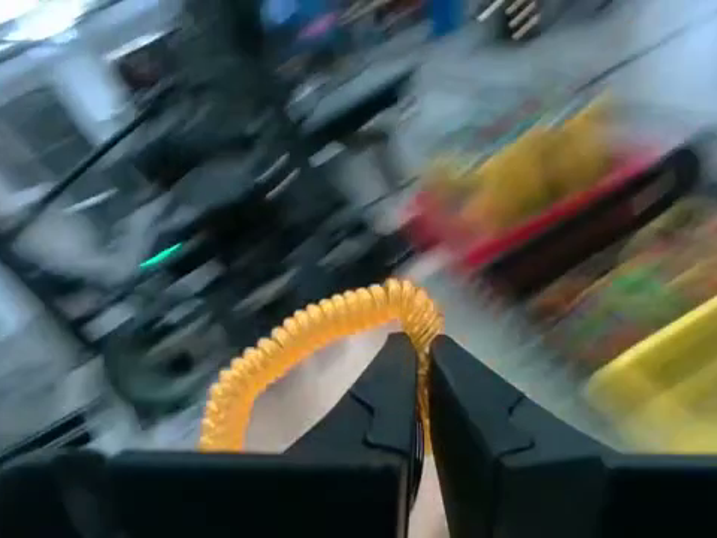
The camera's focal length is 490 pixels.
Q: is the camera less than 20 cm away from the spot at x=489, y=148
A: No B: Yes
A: A
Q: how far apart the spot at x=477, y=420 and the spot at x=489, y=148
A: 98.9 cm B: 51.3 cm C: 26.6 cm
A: C
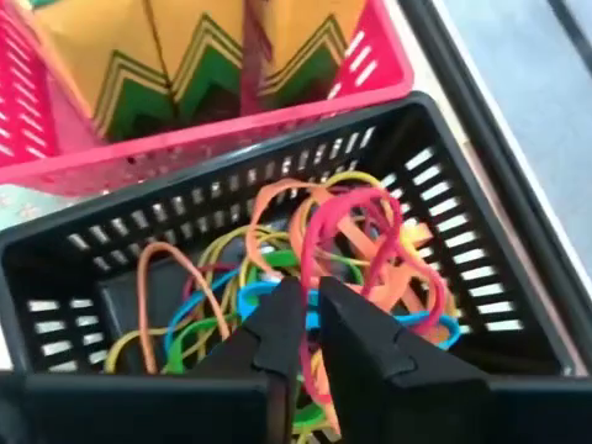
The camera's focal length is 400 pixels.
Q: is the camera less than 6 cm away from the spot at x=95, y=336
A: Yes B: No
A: B
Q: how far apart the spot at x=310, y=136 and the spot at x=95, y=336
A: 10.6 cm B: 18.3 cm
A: A
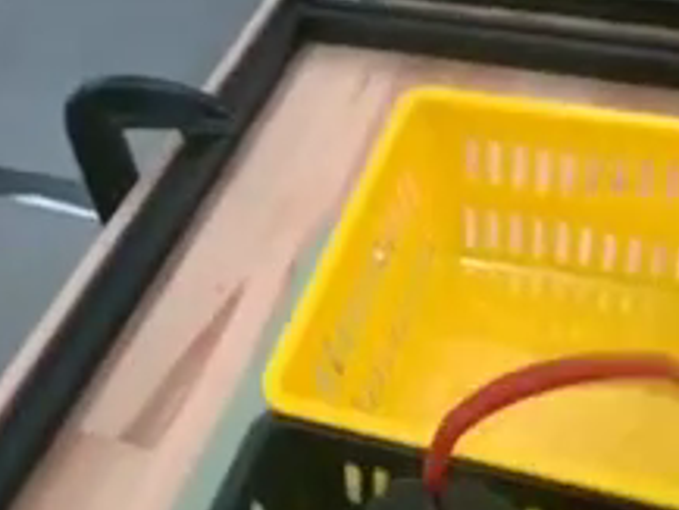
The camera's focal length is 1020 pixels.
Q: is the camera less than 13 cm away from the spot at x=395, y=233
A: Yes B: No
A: B
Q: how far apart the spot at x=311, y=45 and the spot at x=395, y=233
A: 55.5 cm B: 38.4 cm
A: B
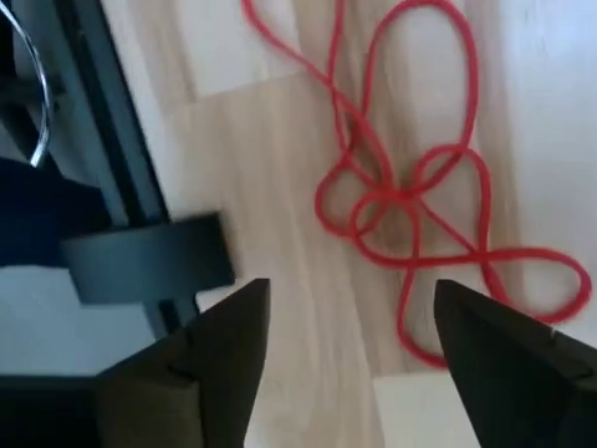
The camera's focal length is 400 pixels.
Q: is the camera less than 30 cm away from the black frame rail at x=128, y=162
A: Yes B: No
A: A
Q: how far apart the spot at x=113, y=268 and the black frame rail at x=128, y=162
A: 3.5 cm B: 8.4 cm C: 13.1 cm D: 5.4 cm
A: A
